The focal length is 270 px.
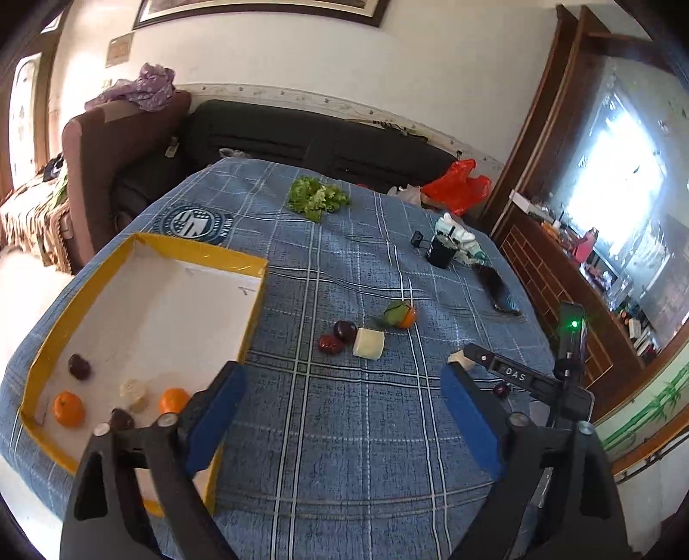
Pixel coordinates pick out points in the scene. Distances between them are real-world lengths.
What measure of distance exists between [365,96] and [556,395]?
179.1 centimetres

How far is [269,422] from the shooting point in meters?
0.229

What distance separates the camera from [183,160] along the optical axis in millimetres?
1226

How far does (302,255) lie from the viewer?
429 millimetres

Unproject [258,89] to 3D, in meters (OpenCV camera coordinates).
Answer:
(-0.559, -1.311, 1.302)

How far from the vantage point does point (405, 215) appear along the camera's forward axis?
2.219 ft

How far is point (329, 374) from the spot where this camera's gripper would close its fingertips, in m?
0.173

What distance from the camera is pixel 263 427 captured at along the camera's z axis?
0.223m

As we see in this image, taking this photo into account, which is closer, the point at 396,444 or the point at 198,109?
the point at 396,444

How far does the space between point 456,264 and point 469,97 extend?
5.120 feet

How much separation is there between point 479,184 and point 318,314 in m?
1.212

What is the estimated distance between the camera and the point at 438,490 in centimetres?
20.8

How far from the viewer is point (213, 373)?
0.244 m

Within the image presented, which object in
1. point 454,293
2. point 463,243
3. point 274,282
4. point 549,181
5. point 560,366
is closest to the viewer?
point 560,366

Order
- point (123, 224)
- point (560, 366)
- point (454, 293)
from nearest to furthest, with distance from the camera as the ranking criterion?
point (560, 366) → point (454, 293) → point (123, 224)

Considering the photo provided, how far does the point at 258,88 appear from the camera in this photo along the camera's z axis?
1.295 metres

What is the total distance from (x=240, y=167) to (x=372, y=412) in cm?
65.1

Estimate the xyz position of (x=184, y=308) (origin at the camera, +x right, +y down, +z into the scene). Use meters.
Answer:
(-0.200, 0.023, 0.290)

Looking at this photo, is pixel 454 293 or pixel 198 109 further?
pixel 198 109

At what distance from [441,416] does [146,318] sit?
38.3 cm

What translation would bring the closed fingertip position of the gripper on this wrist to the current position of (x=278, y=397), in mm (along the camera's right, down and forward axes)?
(-67, 77, 123)

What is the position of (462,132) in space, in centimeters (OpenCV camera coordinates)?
(82.5, -109.1, 147.0)

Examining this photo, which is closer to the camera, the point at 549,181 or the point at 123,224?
the point at 123,224

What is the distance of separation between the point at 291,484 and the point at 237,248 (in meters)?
0.351

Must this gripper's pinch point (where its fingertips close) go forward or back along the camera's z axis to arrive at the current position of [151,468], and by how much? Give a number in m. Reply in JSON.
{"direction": "back", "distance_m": 0.084}

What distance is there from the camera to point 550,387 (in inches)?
6.88

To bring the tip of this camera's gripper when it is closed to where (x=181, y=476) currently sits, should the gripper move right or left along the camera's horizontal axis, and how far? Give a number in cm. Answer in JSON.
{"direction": "left", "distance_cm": 4.3}
